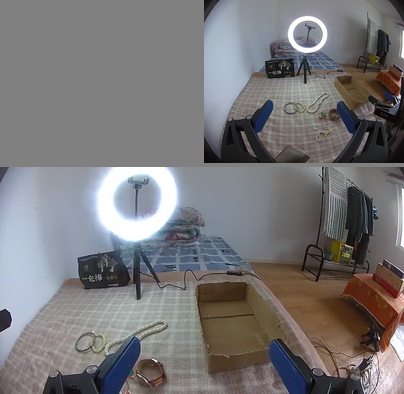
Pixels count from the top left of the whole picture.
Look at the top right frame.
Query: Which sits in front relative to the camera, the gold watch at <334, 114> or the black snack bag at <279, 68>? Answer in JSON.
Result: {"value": "gold watch"}
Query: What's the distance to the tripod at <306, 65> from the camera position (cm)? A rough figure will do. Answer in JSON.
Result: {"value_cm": 56}
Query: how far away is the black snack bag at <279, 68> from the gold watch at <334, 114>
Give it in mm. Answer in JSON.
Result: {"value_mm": 498}
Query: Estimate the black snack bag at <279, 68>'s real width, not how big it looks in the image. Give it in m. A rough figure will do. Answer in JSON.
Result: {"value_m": 0.15}
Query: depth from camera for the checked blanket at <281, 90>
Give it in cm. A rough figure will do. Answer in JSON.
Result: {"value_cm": 48}
